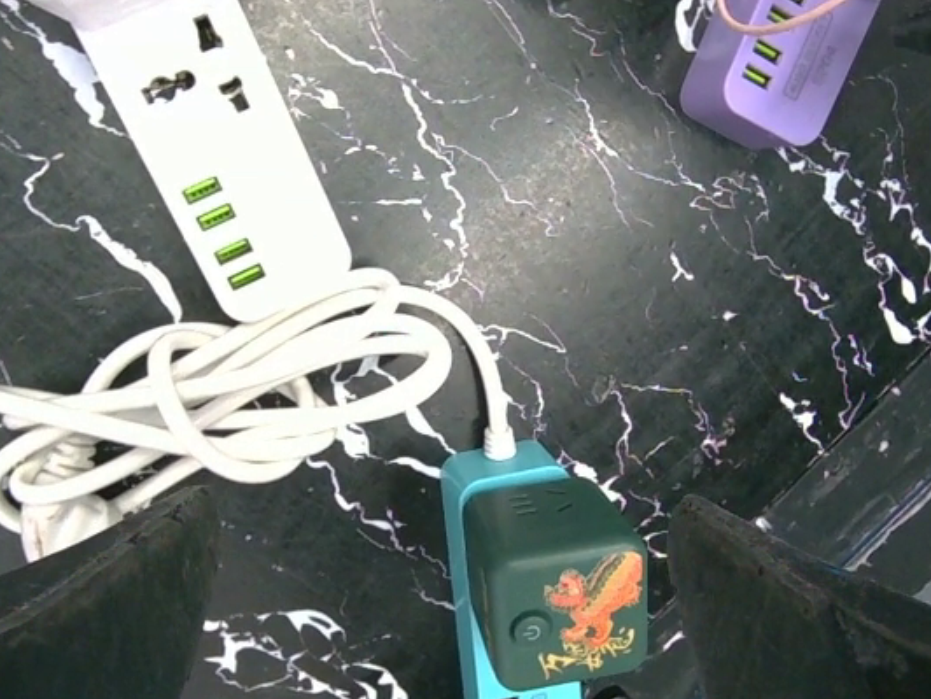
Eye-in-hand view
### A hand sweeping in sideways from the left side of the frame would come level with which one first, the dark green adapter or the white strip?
The white strip

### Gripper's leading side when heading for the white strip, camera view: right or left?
Left

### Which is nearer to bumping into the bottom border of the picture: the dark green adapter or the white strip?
The dark green adapter

